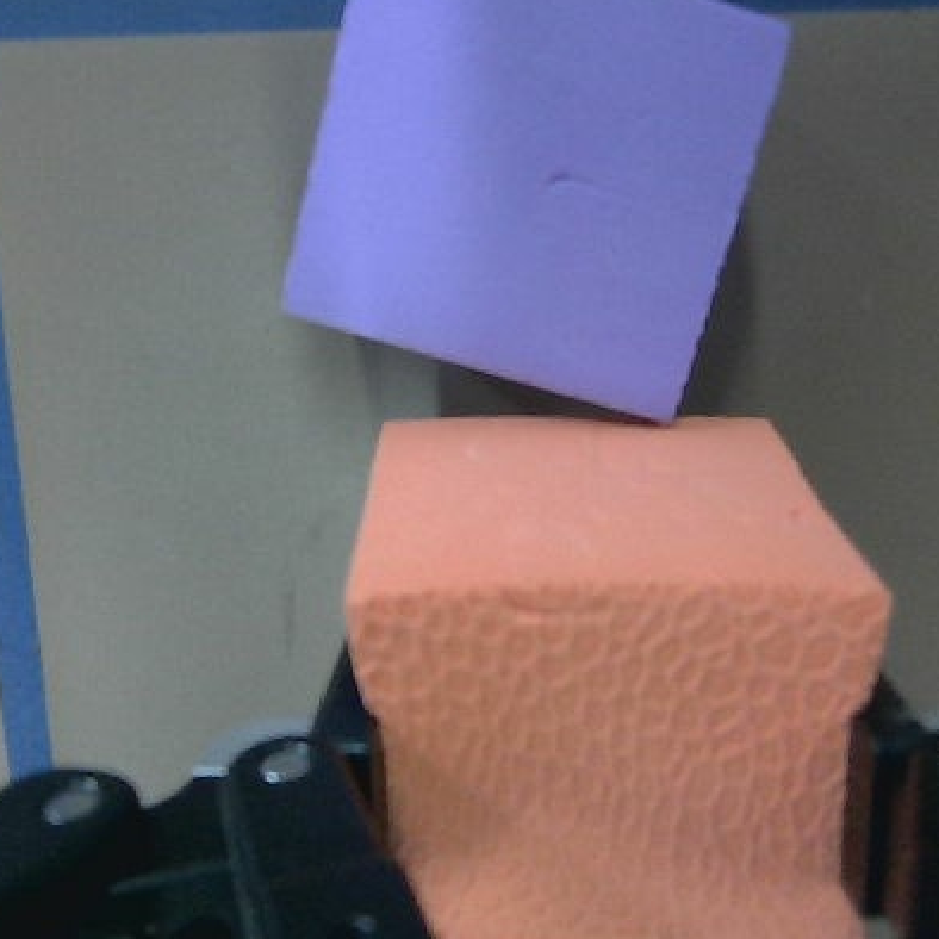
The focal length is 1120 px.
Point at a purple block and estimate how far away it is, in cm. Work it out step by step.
Pixel: (537, 194)
Edges: (325, 105), (737, 225)
Apparent size = sqrt((737 - 325)^2 + (225 - 105)^2) = 429 px
Actual size: about 5.9 cm
Distance from the camera = focal length * actual size / apparent size = 1120 * 5.9 / 429 = 15.4 cm
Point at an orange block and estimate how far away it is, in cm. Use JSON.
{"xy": [604, 554], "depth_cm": 12.5}
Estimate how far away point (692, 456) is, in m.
0.156
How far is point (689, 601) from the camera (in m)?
0.119
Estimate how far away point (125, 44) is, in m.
0.214
